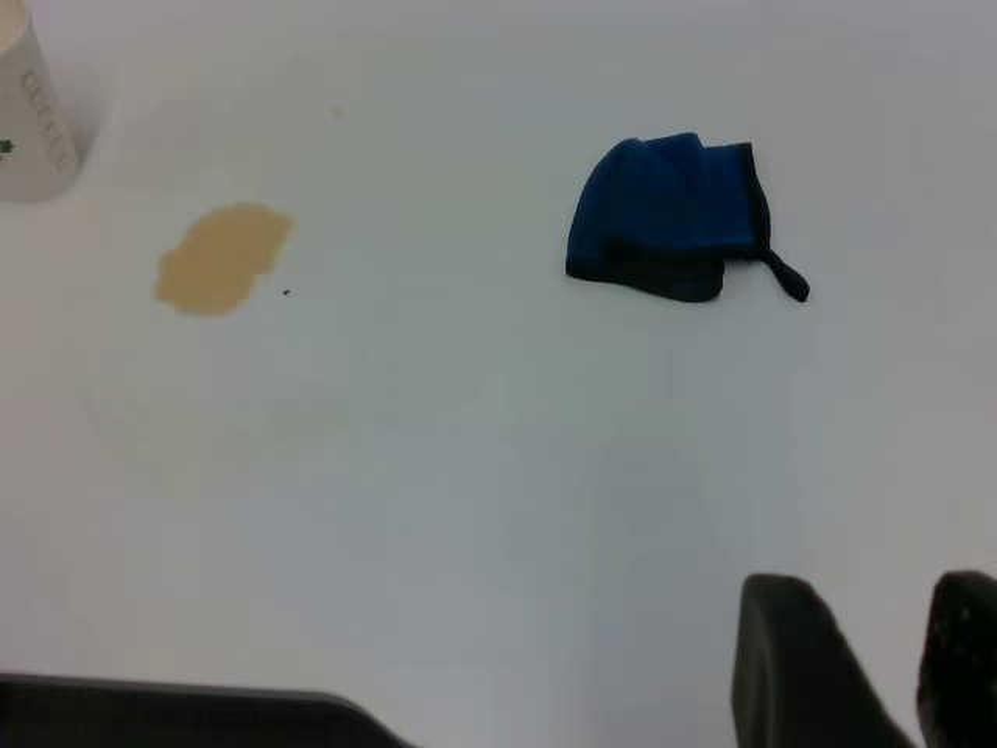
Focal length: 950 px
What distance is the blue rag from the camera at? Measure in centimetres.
61.3 cm.
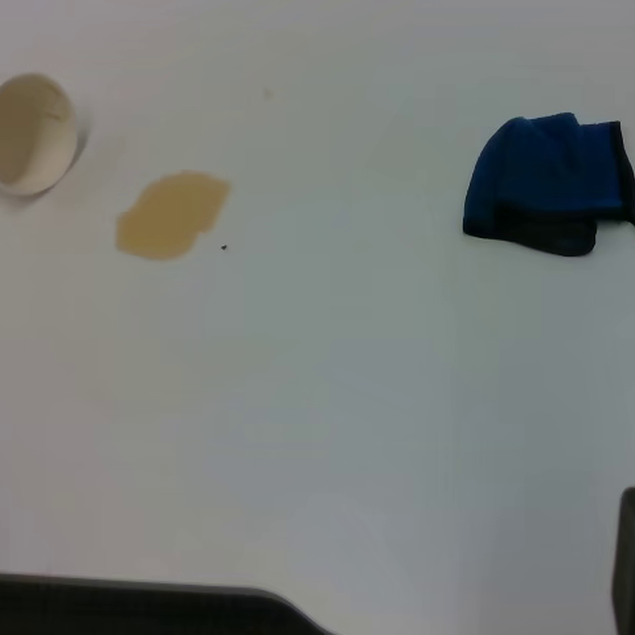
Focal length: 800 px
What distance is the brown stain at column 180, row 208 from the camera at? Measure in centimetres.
62.6 cm.
